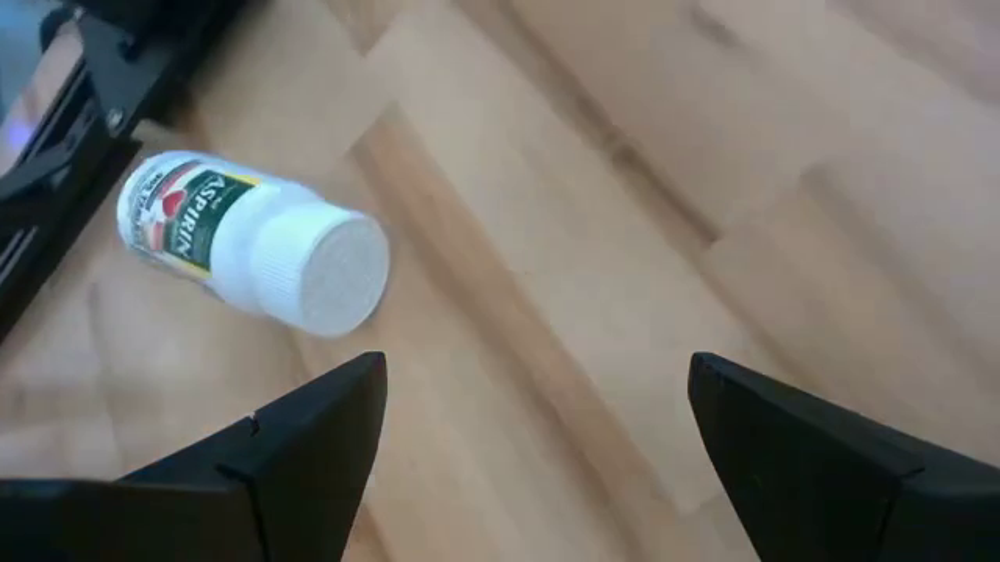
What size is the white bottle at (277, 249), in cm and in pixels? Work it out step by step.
Physical span ~ 11.1 cm
Opposite edges: (119, 197), (385, 285)
Span in the image = sqrt((385 - 119)**2 + (285 - 197)**2) = 280 px
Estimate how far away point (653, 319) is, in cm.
14.2
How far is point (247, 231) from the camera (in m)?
0.17
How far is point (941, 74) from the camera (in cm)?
11.9
